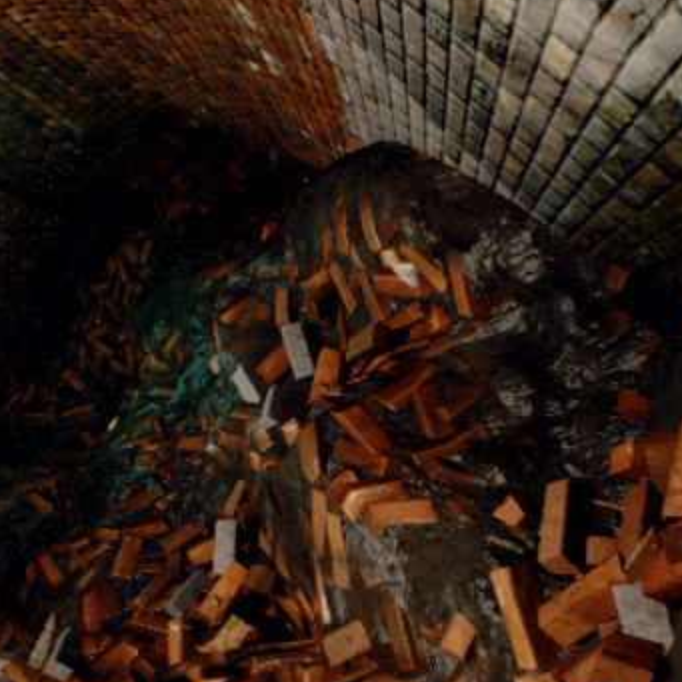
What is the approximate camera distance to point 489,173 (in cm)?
268

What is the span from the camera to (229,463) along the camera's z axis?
160 inches

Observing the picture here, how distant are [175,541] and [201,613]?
56 centimetres

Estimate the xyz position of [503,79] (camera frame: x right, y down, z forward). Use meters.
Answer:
(0.47, -0.72, 1.94)

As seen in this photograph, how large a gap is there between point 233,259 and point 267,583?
2498mm

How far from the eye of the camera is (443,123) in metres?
2.61

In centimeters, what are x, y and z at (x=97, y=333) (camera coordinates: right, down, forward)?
(-235, -2, 647)

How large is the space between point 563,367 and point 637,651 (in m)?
1.25

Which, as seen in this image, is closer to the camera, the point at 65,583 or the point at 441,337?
the point at 441,337

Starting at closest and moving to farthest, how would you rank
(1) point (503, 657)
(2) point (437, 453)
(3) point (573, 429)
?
(1) point (503, 657)
(3) point (573, 429)
(2) point (437, 453)

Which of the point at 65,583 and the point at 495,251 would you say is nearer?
the point at 495,251

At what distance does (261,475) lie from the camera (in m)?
3.54

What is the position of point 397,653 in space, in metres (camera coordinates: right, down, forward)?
(0.21, 1.19, 2.27)

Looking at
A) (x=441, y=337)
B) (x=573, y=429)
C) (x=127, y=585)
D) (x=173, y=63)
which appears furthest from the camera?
(x=173, y=63)

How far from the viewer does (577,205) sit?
7.44 feet

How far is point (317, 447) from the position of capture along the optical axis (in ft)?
8.60

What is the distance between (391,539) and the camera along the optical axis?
2237 millimetres

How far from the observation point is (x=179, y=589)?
367cm

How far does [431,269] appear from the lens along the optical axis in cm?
307

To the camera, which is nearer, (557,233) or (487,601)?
(487,601)

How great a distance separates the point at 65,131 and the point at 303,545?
4.44 m

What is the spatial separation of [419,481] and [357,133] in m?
2.14

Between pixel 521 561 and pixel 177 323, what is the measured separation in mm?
4015
